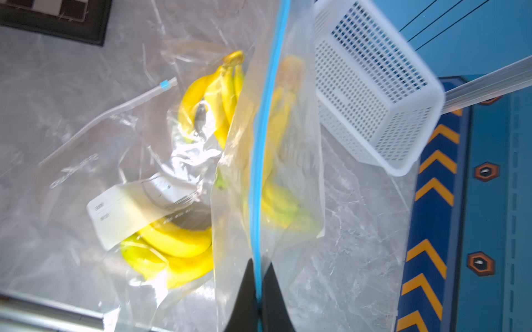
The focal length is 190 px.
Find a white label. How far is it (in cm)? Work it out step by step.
Pixel: (132, 204)
Endpoints: (130, 182), (152, 221)
Size in the image = sqrt((152 - 130)^2 + (221 - 182)^2) = 45 px
Actual size ≈ 6.9 cm
Distance = focal length * actual size / size in the image = 190 * 6.9 / 45 = 29.1 cm
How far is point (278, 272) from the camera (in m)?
0.38
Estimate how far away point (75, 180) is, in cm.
32.3
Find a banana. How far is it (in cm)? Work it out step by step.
Pixel: (150, 263)
Endpoints: (123, 256), (210, 270)
Size in the image = sqrt((210 - 123)^2 + (270 - 256)^2) = 88 px
Actual size ≈ 12.1 cm
Distance = focal length * actual size / size in the image = 190 * 12.1 / 88 = 26.1 cm
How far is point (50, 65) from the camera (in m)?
0.34
